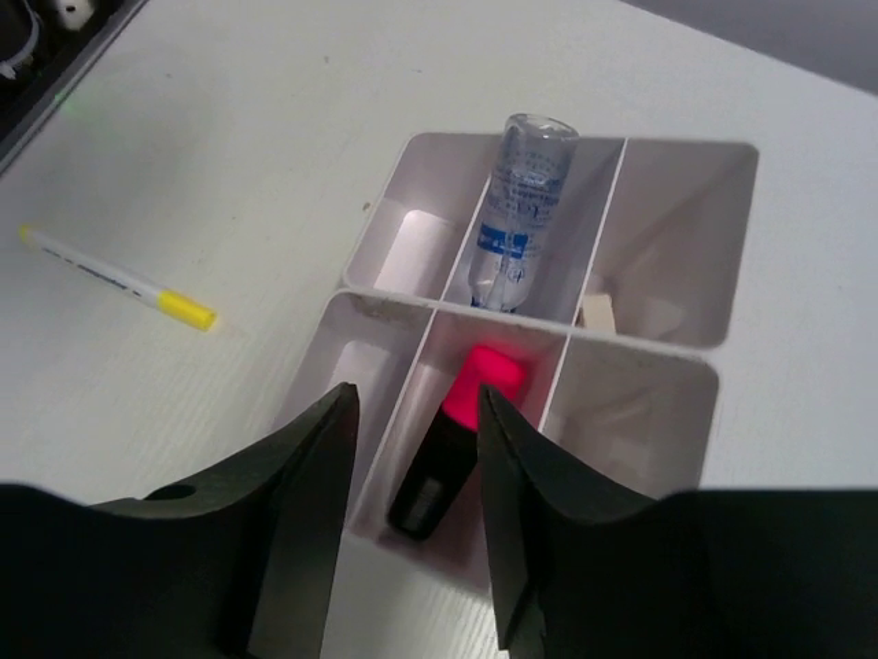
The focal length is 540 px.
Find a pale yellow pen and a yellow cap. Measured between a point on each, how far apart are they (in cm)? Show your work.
Pale yellow pen: pixel (120, 278), depth ≈ 30.4 cm
Yellow cap: pixel (174, 305), depth ≈ 29.8 cm
Offset in the image plane ≈ 3.8 cm
Depth offset = 30.4 - 29.8 = 0.6 cm
Distance = sqrt(offset in the image plane^2 + depth offset^2) = sqrt(3.8^2 + 0.6^2) = 3.8 cm
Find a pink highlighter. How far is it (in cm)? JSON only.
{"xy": [443, 463], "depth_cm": 24.7}
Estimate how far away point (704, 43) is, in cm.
41.0
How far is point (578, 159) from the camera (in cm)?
24.6
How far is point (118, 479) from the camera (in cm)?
27.4
